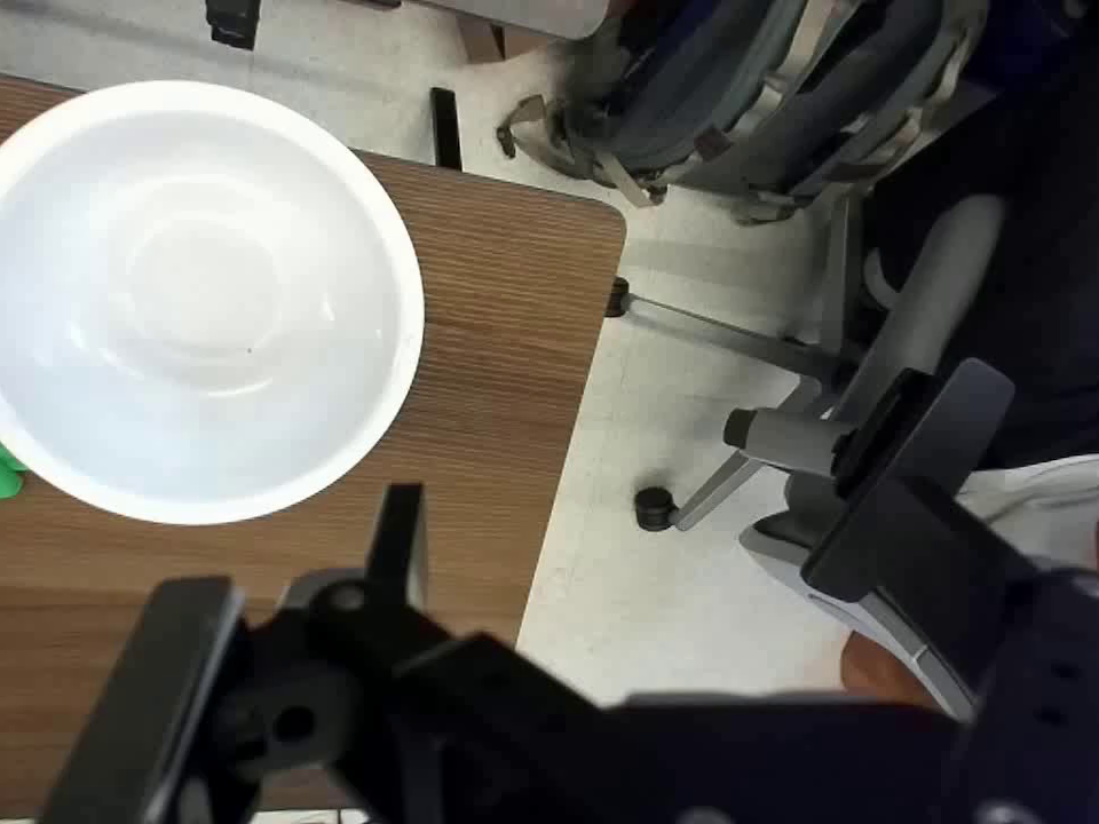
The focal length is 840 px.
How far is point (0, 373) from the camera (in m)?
0.373
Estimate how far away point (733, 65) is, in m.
0.843
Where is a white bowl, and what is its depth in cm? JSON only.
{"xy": [182, 290], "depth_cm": 43.9}
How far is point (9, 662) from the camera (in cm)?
49.3
